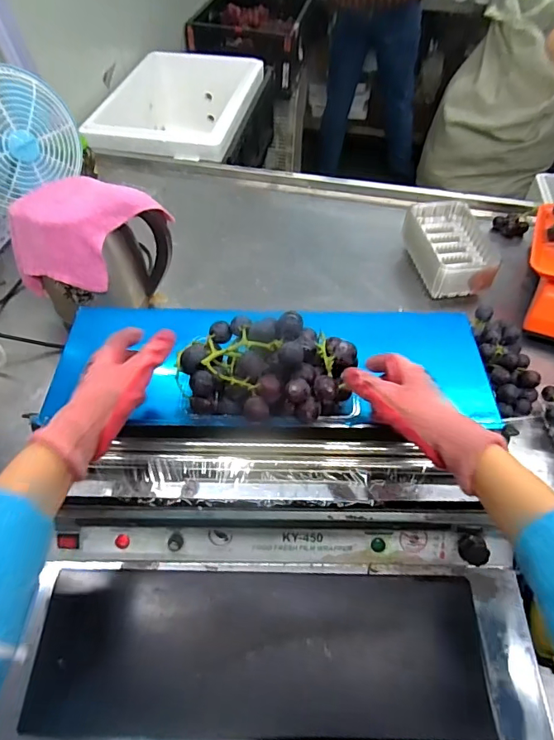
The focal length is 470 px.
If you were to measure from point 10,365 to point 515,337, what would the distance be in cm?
78.0

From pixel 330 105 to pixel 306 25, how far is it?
0.421 metres

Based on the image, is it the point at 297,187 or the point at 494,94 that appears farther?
the point at 494,94

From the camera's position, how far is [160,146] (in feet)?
3.715

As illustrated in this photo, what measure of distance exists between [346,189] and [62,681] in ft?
3.307

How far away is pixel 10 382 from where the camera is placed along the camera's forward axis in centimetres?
73.7

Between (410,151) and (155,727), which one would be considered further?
(410,151)

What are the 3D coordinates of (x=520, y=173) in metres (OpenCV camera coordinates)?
(1.187, -0.957, 2.307)

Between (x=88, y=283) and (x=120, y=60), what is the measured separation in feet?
3.164

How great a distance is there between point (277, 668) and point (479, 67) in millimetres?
2550

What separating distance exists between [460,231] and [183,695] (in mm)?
864

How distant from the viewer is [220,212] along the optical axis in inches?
39.94

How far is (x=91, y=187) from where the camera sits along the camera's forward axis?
0.627 metres

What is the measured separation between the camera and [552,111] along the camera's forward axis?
2.102 m

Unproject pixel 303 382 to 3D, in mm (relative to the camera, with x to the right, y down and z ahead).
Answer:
(25, 11, 447)

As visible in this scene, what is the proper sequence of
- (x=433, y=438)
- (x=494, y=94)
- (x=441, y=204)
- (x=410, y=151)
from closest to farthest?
(x=433, y=438)
(x=441, y=204)
(x=494, y=94)
(x=410, y=151)

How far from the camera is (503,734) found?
38.6 centimetres

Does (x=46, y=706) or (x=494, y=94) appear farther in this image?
(x=494, y=94)

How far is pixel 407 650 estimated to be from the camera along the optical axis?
1.358 ft

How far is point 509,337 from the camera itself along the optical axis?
2.361ft

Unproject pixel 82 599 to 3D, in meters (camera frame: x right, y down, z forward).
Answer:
(-0.175, 0.206, 0.425)

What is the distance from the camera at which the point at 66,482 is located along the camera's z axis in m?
0.346

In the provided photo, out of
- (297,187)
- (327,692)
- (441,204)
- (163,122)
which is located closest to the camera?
(327,692)
